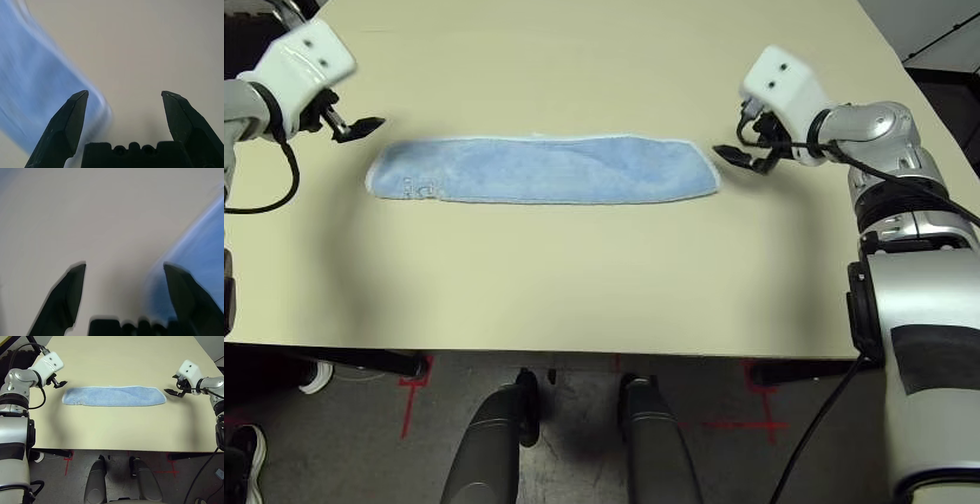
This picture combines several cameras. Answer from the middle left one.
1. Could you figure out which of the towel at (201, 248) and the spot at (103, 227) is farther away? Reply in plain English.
Checking the towel at (201, 248) against the spot at (103, 227), the farther from the camera turns out to be the spot at (103, 227).
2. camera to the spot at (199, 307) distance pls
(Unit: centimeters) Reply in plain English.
Along the camera's viewing axis, the spot at (199, 307) is 7.2 cm out.
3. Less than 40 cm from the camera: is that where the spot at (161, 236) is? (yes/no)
Yes
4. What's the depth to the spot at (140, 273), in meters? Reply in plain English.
The spot at (140, 273) appears at a camera distance of 0.216 m.
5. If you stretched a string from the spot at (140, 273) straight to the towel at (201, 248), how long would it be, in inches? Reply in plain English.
The actual distance between the spot at (140, 273) and the towel at (201, 248) is close to 3.6 in.
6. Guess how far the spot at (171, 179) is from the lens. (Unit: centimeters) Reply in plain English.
In this image, the depth of the spot at (171, 179) is roughly 24.8 cm.
